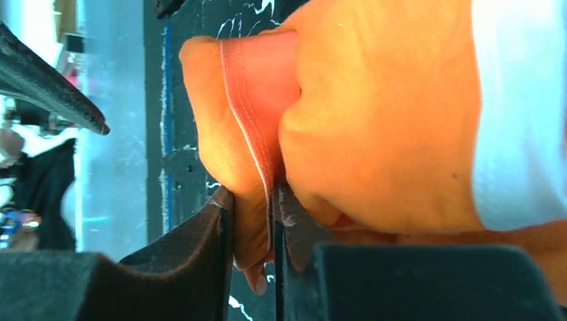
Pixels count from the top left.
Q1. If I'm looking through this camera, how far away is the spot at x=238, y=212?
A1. 0.129 m

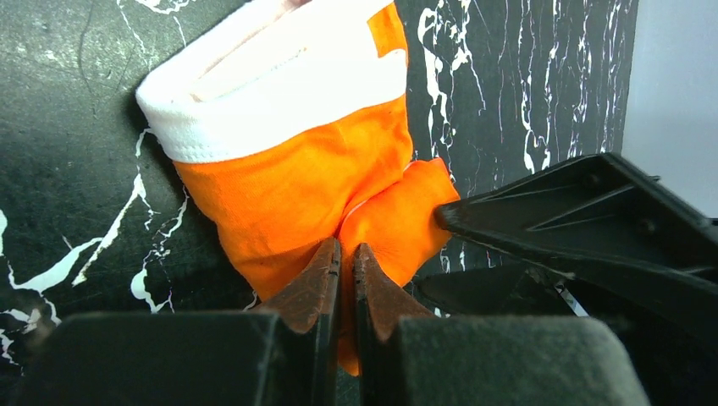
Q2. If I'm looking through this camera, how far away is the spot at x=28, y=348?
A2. 0.101 m

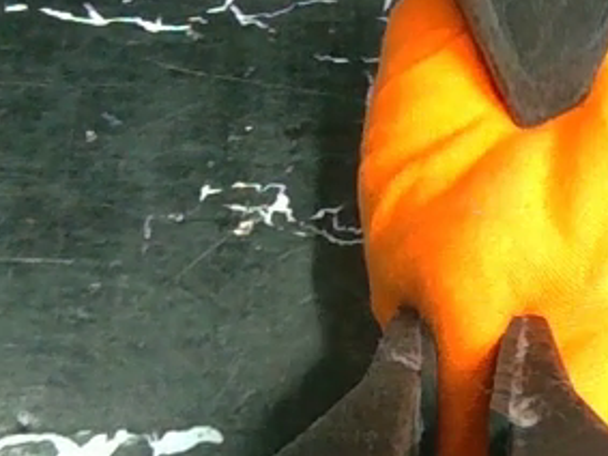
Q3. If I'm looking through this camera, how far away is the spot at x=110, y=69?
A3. 0.187 m

